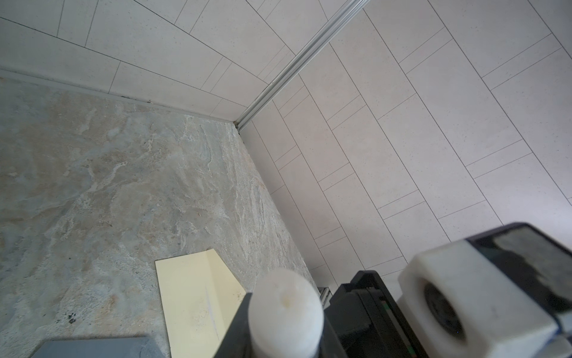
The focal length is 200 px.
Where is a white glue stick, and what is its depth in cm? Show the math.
Location: (284, 307)
Edge pixels: (248, 312), (323, 312)
Apparent size = 323 - 248 = 75 px
Real size ≈ 2.3 cm
Distance = focal length × real size / apparent size = 200 × 2.3 / 75 = 6.1 cm
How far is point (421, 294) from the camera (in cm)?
9.2
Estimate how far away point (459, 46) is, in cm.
52.9
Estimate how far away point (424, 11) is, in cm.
54.9
